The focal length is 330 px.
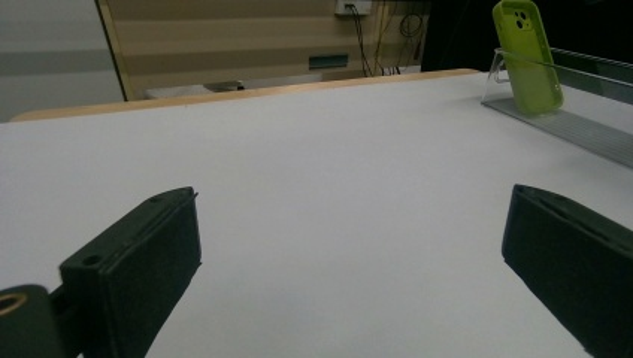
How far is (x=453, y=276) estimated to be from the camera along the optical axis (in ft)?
0.64

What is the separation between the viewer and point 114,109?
43.2 cm

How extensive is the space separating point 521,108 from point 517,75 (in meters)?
0.04

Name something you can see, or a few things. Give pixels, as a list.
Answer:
- case [526, 52]

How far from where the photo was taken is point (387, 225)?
231mm

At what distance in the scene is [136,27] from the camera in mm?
1182

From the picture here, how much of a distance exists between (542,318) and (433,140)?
21.2 cm

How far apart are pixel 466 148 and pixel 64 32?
4.382 ft

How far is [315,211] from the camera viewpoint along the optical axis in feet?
0.80

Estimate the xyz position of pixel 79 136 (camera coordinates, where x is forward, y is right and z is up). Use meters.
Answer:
(0.324, -0.239, 0.043)

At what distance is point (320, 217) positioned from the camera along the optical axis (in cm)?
23.6

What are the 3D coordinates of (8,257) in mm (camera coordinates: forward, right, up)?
(192, -184, -47)

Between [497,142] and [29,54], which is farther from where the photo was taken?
[29,54]

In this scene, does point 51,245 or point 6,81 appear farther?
point 6,81

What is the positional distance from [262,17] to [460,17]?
80.9 centimetres

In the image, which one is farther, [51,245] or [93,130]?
[93,130]

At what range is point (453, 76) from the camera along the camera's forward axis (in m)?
0.57

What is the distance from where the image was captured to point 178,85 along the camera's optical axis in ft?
4.45
